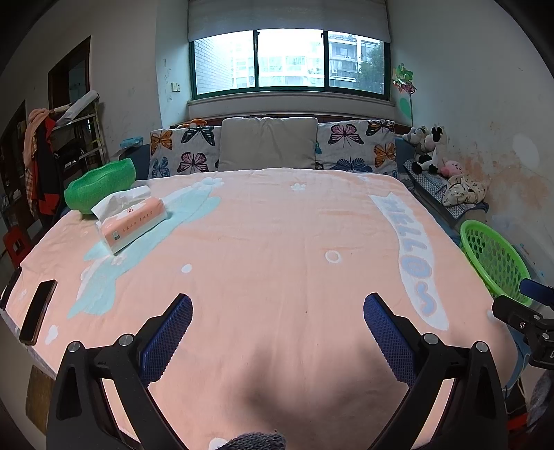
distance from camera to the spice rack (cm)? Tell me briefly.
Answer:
I don't see the spice rack anywhere in the frame.
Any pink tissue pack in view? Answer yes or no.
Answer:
Yes.
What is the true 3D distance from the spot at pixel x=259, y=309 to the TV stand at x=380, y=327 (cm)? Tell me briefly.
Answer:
I'd need a view that shows the TV stand, and this one doesn't.
